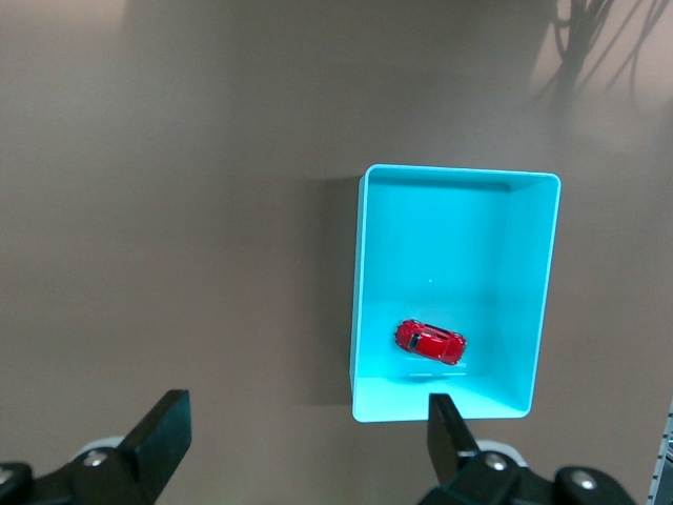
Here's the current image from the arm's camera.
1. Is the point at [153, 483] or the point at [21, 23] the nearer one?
The point at [153, 483].
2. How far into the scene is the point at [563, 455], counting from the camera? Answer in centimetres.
63.2 cm.
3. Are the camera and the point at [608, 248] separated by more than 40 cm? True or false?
True.
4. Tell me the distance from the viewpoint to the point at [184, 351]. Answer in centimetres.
54.1 cm.
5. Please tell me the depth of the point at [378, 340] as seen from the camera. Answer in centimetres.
57.7 cm.
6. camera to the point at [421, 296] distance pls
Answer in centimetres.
57.4 cm.
